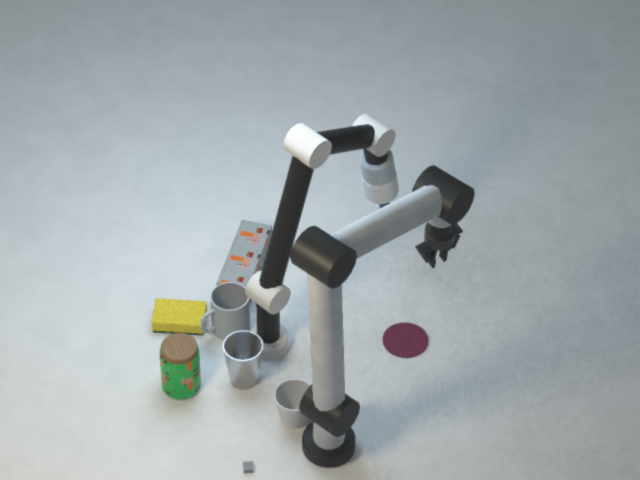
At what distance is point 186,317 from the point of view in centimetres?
433.2

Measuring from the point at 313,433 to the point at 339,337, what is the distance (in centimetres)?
33.8

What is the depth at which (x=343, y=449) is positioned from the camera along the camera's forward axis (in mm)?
4082

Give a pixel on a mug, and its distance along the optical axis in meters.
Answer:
[227,310], 4.261 meters

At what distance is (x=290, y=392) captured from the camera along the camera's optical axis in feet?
13.70

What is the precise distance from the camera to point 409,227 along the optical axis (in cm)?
378.5

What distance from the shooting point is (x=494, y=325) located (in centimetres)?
437.2

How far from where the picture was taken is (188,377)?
416.2 cm

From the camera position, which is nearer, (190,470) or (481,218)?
(190,470)

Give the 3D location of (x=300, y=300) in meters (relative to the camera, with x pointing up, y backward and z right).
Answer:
(-0.135, -4.418, -0.044)

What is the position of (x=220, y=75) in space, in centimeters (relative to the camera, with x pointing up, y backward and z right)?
(41.1, -494.6, -24.9)

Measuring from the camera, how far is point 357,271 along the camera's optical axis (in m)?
4.48

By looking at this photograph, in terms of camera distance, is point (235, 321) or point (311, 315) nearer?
point (311, 315)

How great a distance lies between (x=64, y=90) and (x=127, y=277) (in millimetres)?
663

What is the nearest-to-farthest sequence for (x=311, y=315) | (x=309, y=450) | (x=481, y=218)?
1. (x=311, y=315)
2. (x=309, y=450)
3. (x=481, y=218)

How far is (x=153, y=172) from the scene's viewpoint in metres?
4.70

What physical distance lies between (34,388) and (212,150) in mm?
826

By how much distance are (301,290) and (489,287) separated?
423 millimetres

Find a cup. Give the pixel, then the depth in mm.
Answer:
(291, 402), 4192 mm
